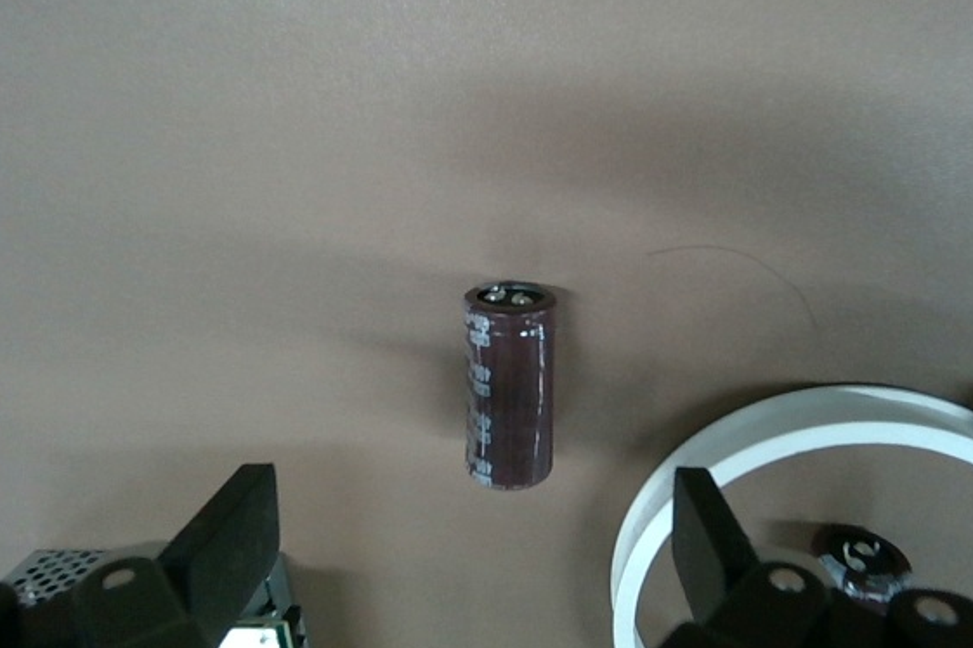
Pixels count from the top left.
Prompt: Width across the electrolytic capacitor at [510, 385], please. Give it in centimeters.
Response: 2.7

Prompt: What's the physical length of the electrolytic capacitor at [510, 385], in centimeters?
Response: 6.7

